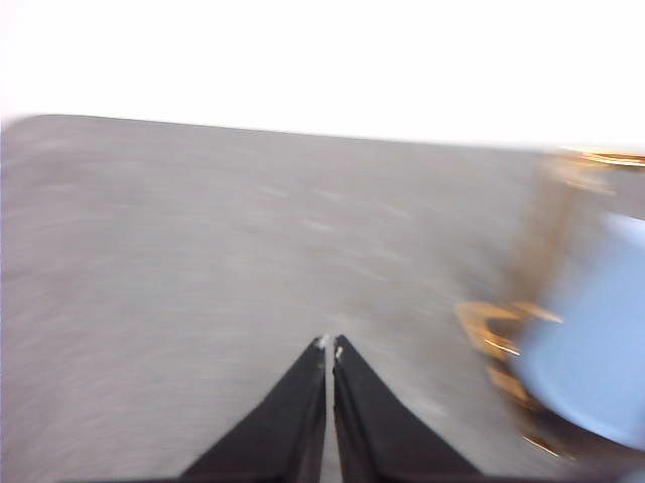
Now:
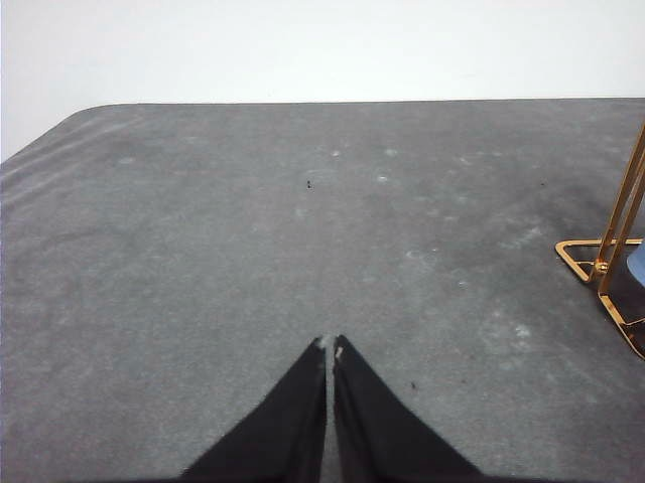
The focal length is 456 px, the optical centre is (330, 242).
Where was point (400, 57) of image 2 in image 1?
[347, 95]
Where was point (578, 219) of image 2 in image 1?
[490, 284]
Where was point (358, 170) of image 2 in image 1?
[298, 215]
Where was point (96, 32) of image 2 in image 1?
[37, 41]
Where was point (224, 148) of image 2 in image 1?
[167, 179]
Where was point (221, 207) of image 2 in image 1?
[160, 251]
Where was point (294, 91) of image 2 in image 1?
[242, 116]
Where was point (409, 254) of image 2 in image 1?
[338, 315]
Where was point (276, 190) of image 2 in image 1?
[217, 234]
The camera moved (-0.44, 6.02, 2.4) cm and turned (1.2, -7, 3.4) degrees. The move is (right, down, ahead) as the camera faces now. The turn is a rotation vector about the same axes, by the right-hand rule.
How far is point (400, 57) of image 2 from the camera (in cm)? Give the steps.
In image 1: (347, 95)
Lens distortion: small
Without the rotation = (347, 95) rotated by (-1.2, 7, -3.4) degrees = (394, 102)
Disparity in y = 102 - 57 = 45 px
Pixels from centre = 102 - 242 = -140 px
Depth = (focal length · move down - pixels from centre · move ahead) / disparity = (456 · 6.02 - (-140) · 2.4) / 45 = (2745.12 - (-336)) / 45 = 3081.12 / 45 = 68.5 cm
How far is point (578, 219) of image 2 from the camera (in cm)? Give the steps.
In image 1: (490, 284)
Lens distortion: small
Without the rotation = (490, 284) rotated by (-1.2, 7, -3.4) degrees = (559, 284)
Disparity in y = 284 - 219 = 65 px
Pixels from centre = 284 - 242 = 42 px
Depth = (focal length · move down - pixels from centre · move ahead) / disparity = (456 · 6.02 - 42 · 2.4) / 65 = (2745.12 - 100.8) / 65 = 2644.32 / 65 = 40.7 cm
